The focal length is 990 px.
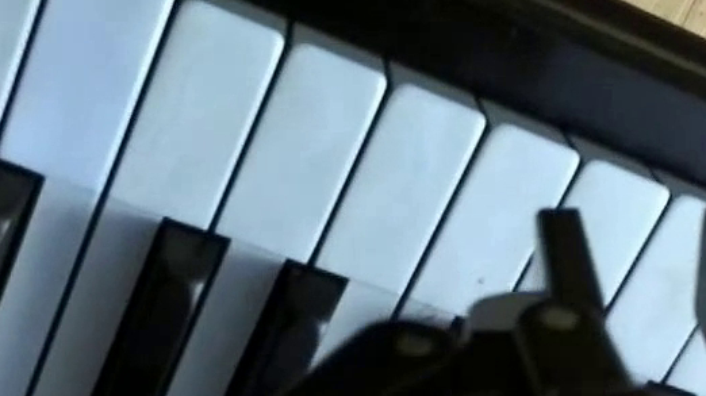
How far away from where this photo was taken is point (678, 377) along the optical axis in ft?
0.802

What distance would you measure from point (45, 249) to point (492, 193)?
3.87 inches

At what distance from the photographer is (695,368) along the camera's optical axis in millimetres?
244

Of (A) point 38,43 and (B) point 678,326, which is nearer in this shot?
(A) point 38,43

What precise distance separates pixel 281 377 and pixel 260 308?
1.6cm

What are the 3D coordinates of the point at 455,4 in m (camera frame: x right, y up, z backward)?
(0.023, 0.044, -0.222)

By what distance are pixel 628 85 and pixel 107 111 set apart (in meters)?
0.118

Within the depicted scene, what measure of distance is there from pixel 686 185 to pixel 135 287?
5.16 inches

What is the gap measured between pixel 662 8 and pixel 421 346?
3.035 ft

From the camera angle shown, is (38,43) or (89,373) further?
(89,373)

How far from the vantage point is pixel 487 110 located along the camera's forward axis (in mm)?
218

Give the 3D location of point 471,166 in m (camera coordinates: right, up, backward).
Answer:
(0.026, 0.007, -0.219)

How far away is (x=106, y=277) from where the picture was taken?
0.745 ft

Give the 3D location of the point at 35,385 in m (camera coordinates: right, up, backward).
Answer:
(-0.072, -0.043, -0.238)

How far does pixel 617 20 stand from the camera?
249 millimetres

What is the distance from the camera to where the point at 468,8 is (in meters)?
0.222

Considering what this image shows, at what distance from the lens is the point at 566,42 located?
0.227m

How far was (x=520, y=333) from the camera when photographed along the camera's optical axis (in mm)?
124

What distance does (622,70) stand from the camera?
0.753 ft

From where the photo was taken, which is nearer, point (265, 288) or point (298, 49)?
point (298, 49)

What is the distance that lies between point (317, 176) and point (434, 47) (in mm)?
41
